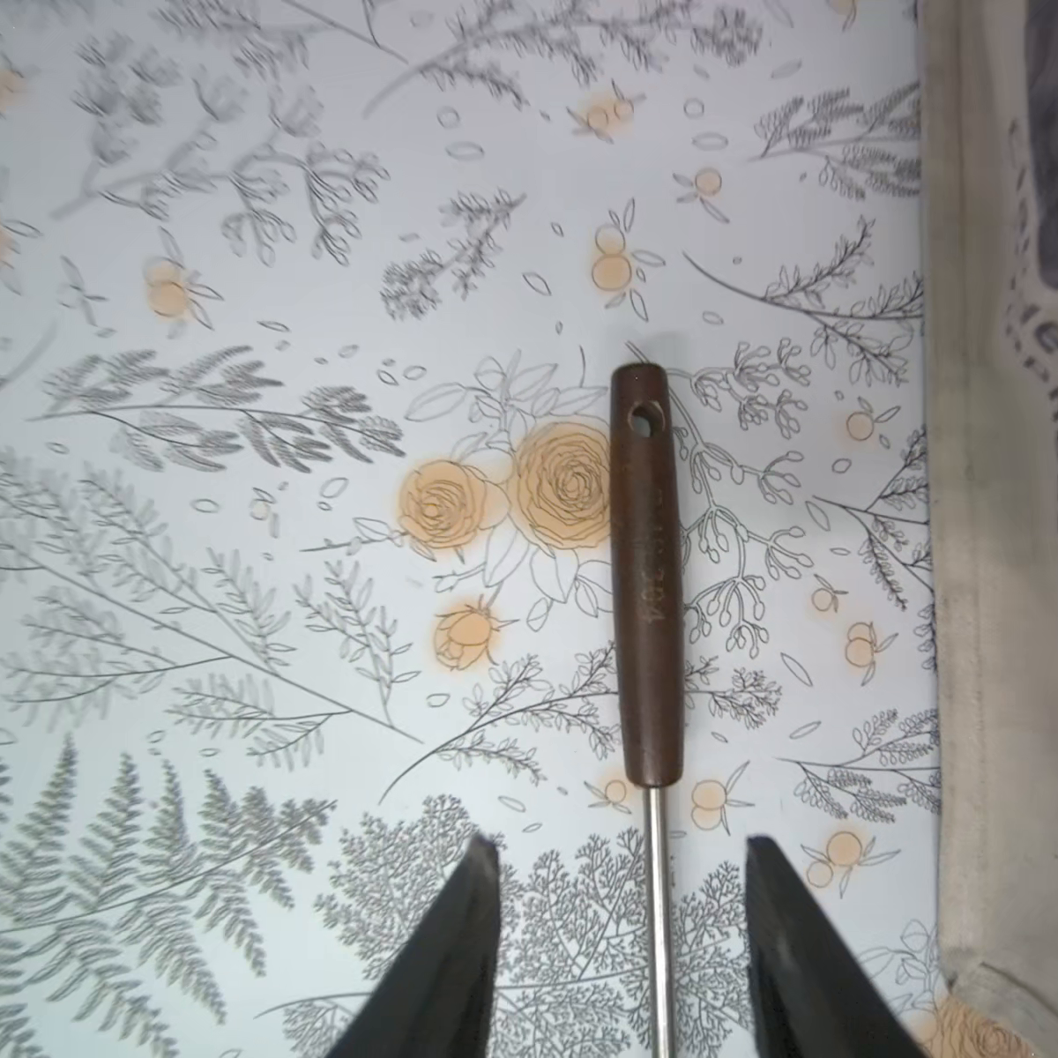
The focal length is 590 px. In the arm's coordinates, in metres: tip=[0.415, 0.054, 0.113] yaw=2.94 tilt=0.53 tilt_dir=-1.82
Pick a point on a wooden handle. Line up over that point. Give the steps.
Wooden handle: pixel (644, 450)
Going straight down, the gripper lands at: (607, 721)
Gap right in the image ~ 0.009 m
Gap up in the image ~ 0.078 m
Image right, in the arm's axes = (cos(yaw), sin(yaw)) = (cos(2.94), sin(2.94)) = (-0.980, 0.200)
Image up, in the arm's axes = (-sin(yaw), cos(yaw)) = (-0.200, -0.980)
Move = gap right * image right + gap up * image up = 0.009 * (-0.980, 0.200) + 0.078 * (-0.200, -0.980) = (-0.024, -0.075) m
New position = tip + move = (0.415, 0.054) + (-0.024, -0.075) = (0.391, -0.021) m
Distance to move = sqrt((-0.024)**2 + (-0.075)**2) = 0.079 m
Lined up before moving (within 0.02 m)? 0.079 >= 0.02, so no
